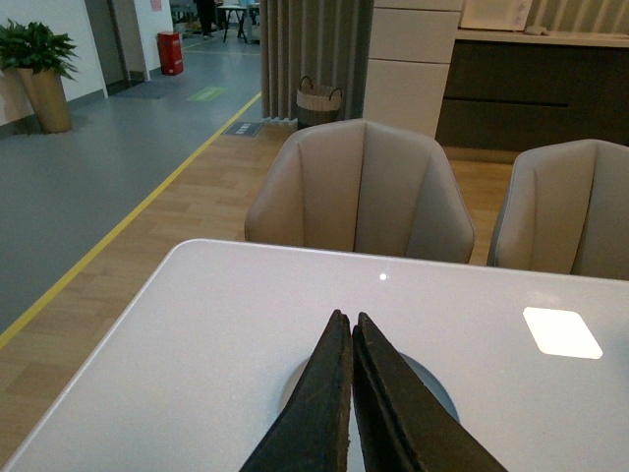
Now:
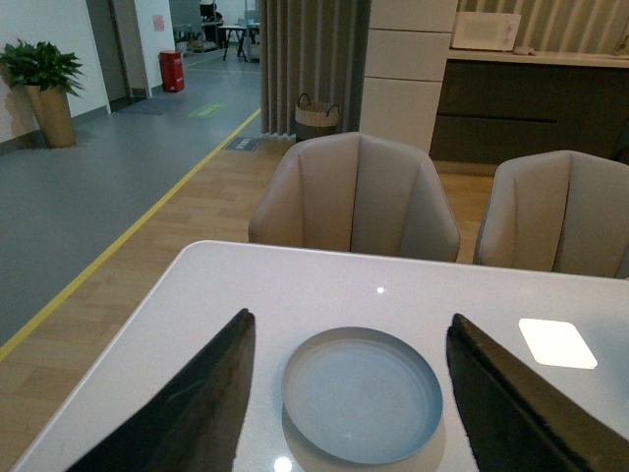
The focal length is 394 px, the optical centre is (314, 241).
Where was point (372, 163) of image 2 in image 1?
[379, 153]
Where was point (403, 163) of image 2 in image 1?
[412, 153]
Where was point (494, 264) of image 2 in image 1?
[511, 263]
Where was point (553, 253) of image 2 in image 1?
[574, 252]
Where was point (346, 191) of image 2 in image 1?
[350, 183]
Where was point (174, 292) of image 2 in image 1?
[161, 298]
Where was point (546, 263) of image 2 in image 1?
[566, 263]
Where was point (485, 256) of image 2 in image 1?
[501, 256]
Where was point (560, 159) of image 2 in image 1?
[585, 149]
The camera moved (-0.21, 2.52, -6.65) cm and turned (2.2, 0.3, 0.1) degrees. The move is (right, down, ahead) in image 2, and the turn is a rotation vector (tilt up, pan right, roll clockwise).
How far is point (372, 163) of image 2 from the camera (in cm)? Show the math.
Same point in image 1: (379, 153)
Lens distortion: small
Corrected for the turn = (379, 153) rotated by (-2.2, -0.3, -0.1) degrees = (376, 169)
Disparity in y = 169 - 163 = 6 px, too small to triangulate
Depth ≈ 93.4 cm
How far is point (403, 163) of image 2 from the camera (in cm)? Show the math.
Same point in image 1: (412, 153)
Lens distortion: small
Corrected for the turn = (412, 153) rotated by (-2.2, -0.3, -0.1) degrees = (409, 169)
Disparity in x = 409 - 403 = 6 px, too small to triangulate
Depth ≈ 91.7 cm
